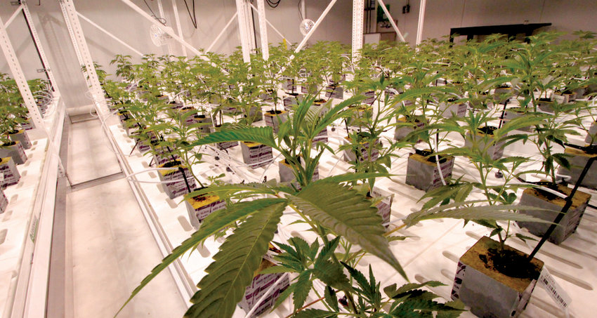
The image puts the brown growing medium at pixel x=510, y=260 at a depth of 454 mm.
